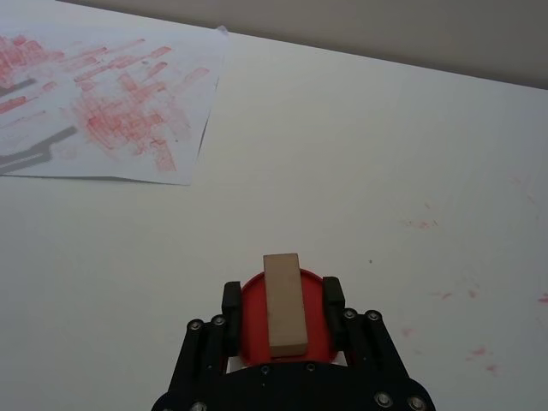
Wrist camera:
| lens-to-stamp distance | 15.5 centimetres |
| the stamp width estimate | 1.6 centimetres |
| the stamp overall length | 4.6 centimetres |
